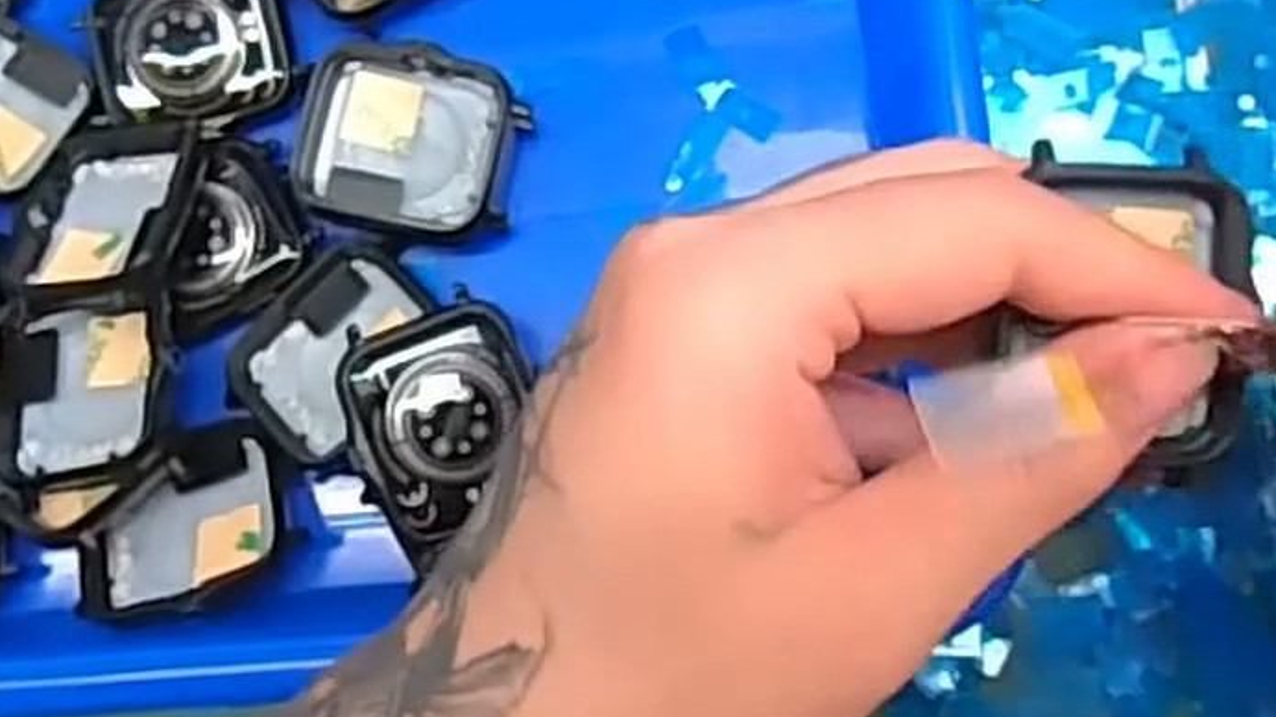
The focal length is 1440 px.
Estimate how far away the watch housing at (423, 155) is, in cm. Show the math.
Edges: (299, 121), (527, 121)
Physical size: about 4.8 cm
Apparent size = 527 - 299 = 228 px
Depth = focal length * physical size / apparent size = 1440 * 4.8 / 228 = 30.3 cm
